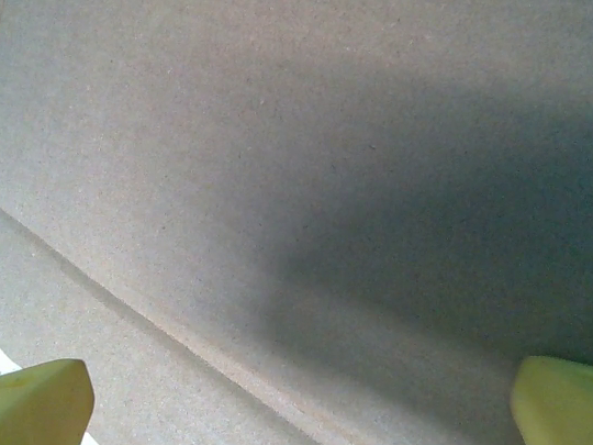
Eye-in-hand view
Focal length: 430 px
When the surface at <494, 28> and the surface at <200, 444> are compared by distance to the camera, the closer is the surface at <494, 28>.
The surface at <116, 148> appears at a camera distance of 0.145 m.
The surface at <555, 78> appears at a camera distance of 0.090 m.
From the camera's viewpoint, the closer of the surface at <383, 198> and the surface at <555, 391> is the surface at <555, 391>.
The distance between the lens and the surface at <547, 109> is 0.090 m.
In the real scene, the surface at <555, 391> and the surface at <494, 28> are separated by 0.076 m, point to point.
